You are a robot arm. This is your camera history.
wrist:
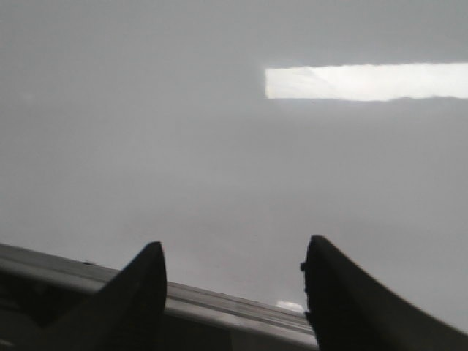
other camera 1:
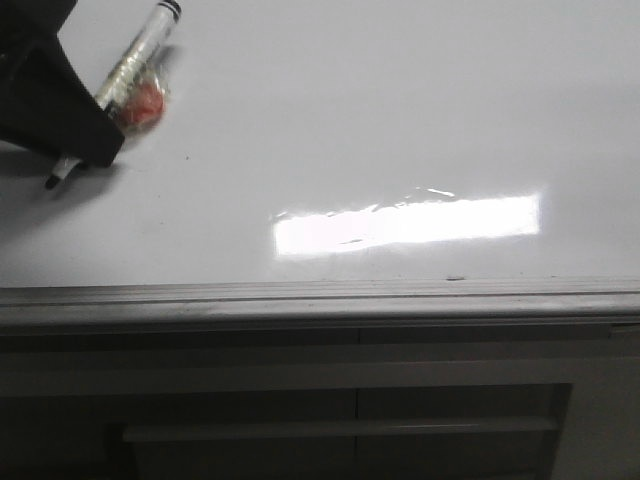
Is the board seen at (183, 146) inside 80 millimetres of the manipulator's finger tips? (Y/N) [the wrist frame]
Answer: N
